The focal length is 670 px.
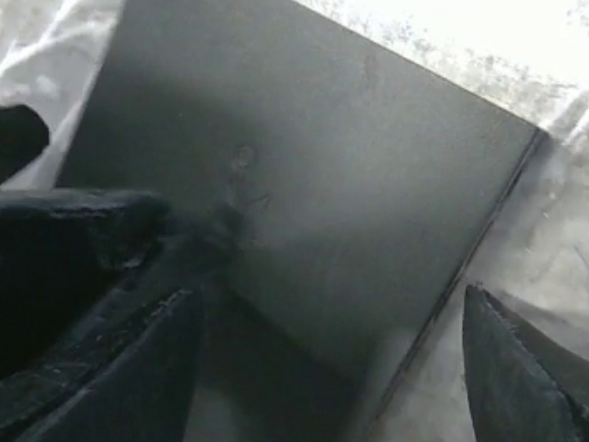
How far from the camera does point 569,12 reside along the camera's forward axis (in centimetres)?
14.2

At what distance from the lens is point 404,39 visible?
15.8cm

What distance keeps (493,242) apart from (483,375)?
0.042 meters

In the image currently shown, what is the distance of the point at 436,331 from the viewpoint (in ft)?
0.530

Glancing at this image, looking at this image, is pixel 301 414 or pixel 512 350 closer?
pixel 512 350

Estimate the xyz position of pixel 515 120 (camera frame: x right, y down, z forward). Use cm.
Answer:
(4.3, -1.9, 12.6)

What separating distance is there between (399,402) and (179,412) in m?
0.060

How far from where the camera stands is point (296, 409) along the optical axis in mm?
152

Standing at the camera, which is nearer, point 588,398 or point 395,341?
point 588,398

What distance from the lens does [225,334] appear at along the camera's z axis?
0.516 ft

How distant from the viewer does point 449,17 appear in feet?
0.503

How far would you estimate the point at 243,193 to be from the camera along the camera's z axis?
0.151m

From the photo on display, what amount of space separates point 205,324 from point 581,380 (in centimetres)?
9.2

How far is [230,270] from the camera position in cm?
15.5

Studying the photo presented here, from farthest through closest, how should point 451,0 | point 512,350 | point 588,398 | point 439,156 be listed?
point 451,0 > point 439,156 > point 512,350 > point 588,398

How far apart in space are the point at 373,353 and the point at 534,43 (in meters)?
0.078

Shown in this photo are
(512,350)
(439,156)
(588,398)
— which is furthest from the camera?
(439,156)

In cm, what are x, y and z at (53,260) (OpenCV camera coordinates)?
(-4.1, 0.7, 11.7)

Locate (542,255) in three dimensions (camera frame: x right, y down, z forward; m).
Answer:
(0.057, 0.008, 0.149)

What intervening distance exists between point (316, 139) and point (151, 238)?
0.132 feet

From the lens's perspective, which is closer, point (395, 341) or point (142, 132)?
point (395, 341)

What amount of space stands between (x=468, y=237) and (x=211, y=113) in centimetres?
6.4

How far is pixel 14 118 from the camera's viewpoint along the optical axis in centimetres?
17.8
